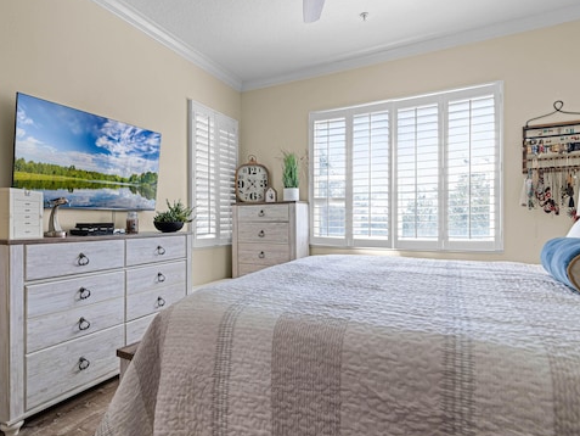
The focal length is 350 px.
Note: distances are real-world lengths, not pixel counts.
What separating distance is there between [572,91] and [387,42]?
159 centimetres

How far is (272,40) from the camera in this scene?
347cm

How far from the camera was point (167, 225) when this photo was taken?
2763 mm

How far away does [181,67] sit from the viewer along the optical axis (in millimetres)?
3500

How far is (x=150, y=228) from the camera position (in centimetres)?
305

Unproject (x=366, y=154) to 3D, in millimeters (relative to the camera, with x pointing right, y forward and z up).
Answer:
(794, 3859, 677)

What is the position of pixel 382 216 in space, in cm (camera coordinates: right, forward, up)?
(94, 377, 2)

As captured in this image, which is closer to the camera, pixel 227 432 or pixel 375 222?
pixel 227 432

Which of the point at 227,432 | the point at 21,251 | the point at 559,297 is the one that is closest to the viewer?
the point at 227,432

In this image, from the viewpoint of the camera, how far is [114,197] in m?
2.59

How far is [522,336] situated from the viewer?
81 centimetres

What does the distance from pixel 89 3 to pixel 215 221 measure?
2282 mm

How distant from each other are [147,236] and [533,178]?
3225 millimetres

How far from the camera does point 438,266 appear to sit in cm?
191

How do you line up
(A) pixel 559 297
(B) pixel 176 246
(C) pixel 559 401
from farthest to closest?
1. (B) pixel 176 246
2. (A) pixel 559 297
3. (C) pixel 559 401

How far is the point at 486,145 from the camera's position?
11.2 ft

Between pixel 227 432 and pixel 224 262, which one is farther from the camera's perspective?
pixel 224 262

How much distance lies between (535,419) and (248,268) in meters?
3.30

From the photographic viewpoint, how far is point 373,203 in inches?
150

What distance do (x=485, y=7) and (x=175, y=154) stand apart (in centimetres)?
296

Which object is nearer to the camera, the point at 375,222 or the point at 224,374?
the point at 224,374

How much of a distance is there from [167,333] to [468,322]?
2.62 ft

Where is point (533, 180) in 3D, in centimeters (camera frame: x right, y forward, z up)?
(205, 325, 31)
